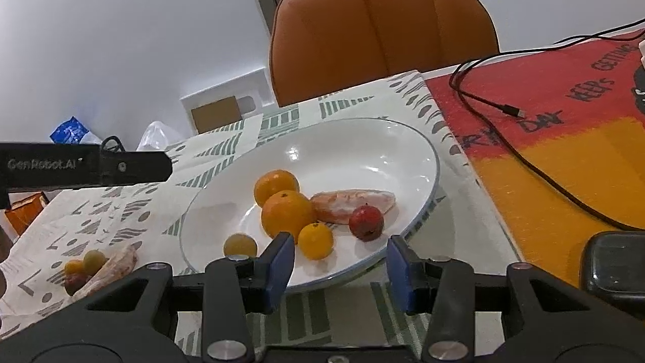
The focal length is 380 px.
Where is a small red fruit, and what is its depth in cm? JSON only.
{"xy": [365, 220], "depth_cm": 24.8}
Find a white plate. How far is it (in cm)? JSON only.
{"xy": [346, 153], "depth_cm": 34.2}
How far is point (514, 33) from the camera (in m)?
1.19
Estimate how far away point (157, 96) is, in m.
1.75
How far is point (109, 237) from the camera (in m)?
0.36
